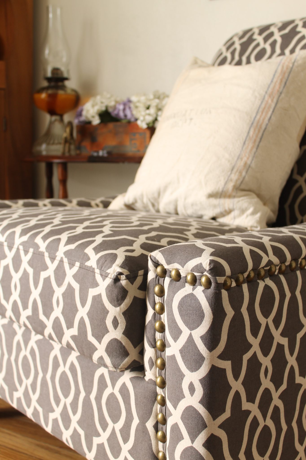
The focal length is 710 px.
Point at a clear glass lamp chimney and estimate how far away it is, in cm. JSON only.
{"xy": [55, 47], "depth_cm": 226.8}
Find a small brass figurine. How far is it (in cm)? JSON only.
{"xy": [68, 140], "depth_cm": 216.6}
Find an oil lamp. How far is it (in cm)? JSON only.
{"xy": [55, 85], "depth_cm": 224.9}
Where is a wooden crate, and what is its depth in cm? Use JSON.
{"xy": [113, 138], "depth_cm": 208.9}
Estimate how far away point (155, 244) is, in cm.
128.0
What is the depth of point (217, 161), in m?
1.48
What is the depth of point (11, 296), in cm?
137.7
